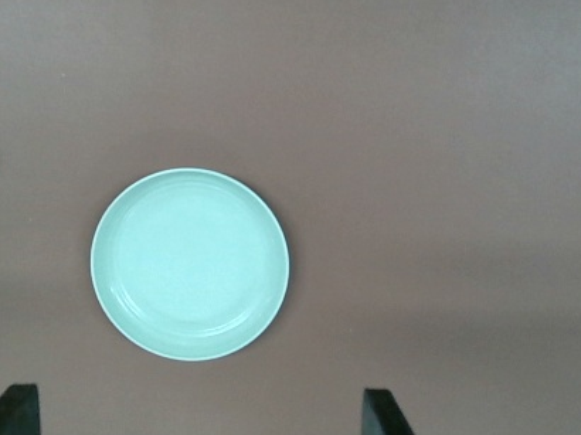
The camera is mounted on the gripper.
> need width of the pale mint-green plate
I need it in centimetres. Answer in JSON.
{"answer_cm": 19.7}
